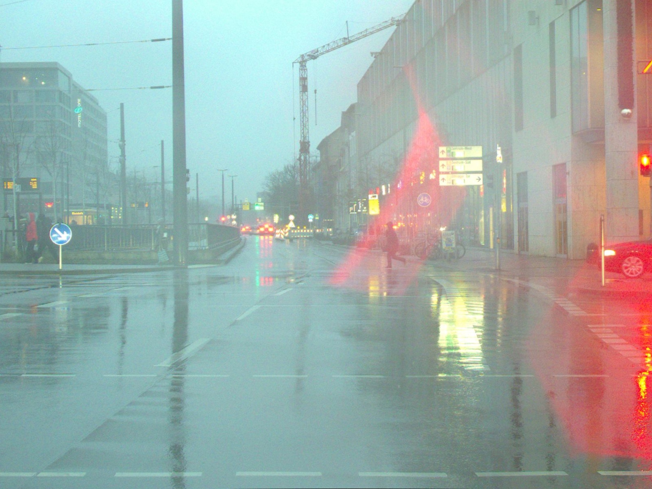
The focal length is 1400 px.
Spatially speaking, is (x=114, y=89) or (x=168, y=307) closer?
(x=168, y=307)

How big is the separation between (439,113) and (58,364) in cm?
2292

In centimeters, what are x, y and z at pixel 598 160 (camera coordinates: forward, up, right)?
(5078, 304, 991)

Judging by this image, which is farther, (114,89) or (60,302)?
(114,89)

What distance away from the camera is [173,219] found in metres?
47.8

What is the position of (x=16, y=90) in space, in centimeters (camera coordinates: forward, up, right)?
(3891, 426, -860)

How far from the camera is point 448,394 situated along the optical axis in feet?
185

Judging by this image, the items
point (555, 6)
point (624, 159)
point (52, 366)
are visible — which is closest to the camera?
point (52, 366)

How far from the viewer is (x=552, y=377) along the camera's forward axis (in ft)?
184

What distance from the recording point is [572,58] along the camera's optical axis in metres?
52.5

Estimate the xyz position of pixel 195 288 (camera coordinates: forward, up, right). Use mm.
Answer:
(45626, -1426, -4260)

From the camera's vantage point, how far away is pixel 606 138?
55.8m

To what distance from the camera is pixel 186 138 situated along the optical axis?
150ft

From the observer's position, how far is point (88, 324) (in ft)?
130

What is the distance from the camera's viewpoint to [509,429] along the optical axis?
56.2m

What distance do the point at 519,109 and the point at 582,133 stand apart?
227 inches

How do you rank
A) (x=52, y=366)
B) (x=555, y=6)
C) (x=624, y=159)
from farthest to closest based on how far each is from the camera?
(x=555, y=6), (x=624, y=159), (x=52, y=366)

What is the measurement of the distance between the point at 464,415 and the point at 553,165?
10.7m

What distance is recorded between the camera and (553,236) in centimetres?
5636

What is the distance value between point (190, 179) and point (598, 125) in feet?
61.0

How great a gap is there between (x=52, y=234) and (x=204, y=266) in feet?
20.2

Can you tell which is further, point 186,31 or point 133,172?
point 186,31

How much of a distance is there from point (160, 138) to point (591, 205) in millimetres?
18210
